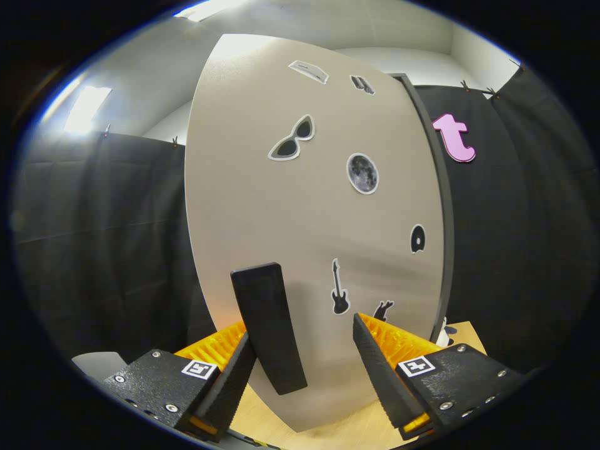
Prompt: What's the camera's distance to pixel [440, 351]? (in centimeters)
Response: It's 6 centimeters away.

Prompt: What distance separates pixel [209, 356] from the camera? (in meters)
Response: The depth is 0.08 meters.

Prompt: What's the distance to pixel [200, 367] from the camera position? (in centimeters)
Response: 6 centimeters.

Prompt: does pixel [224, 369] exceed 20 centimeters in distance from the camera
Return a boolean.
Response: false

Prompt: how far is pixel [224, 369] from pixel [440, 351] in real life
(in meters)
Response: Straight line: 0.10 meters.

